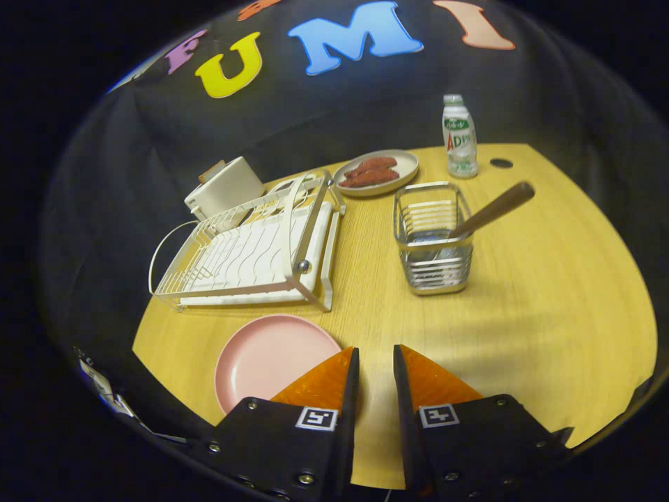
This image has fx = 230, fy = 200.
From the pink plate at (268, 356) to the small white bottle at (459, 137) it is 49.1 centimeters.
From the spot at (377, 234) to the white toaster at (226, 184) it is 47.0 centimeters.
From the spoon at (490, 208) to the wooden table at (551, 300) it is 15.7 centimeters.
